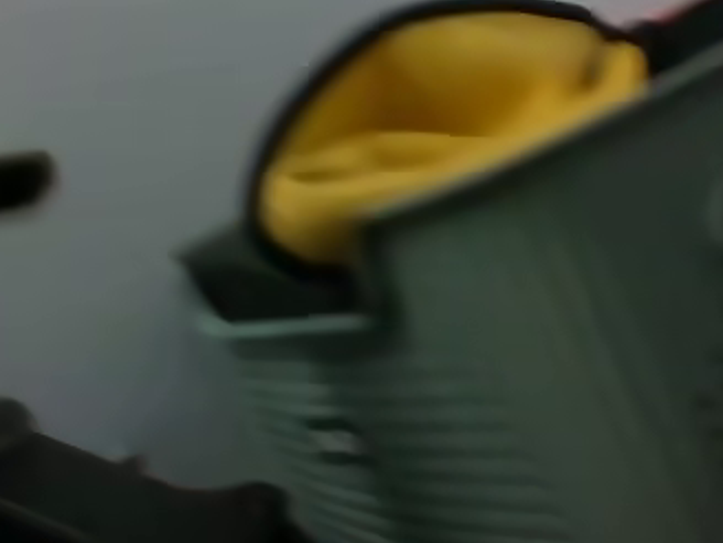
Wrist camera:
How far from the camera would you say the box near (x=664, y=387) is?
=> ~427 mm
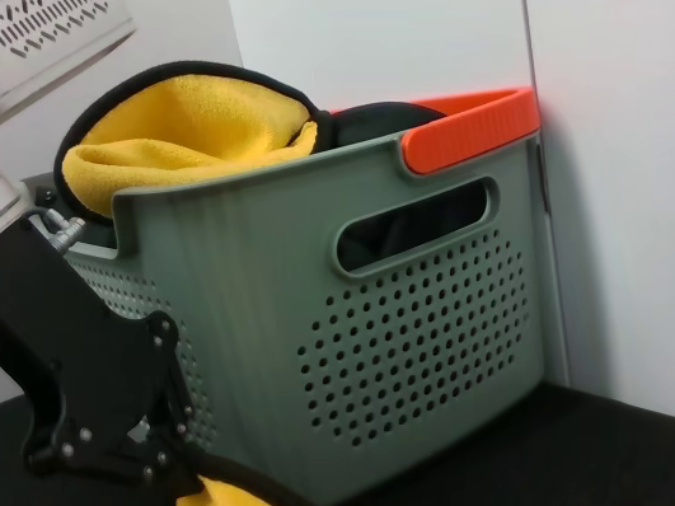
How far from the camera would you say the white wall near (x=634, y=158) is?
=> ~464 mm
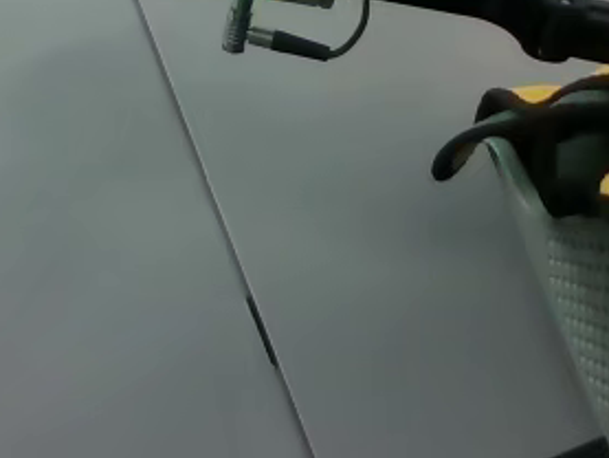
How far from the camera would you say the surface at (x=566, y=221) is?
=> ~610 mm
